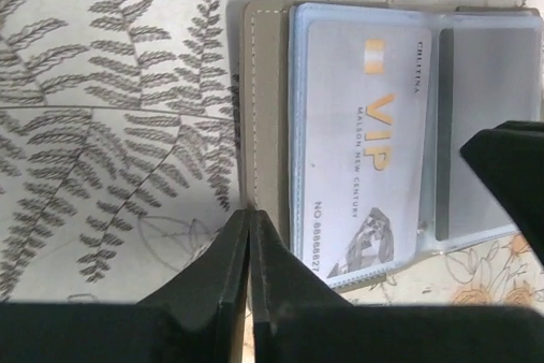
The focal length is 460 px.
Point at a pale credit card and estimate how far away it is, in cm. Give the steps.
Location: (369, 57)
Endpoints: (348, 283), (368, 22)
Size in the image = sqrt((368 - 348)^2 + (283 - 22)^2) = 262 px
True size ≈ 9.3 cm
Distance = focal length * true size / size in the image = 460 * 9.3 / 262 = 16.3 cm
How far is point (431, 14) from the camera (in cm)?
17.4
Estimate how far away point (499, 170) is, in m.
0.151
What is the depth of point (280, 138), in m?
0.152
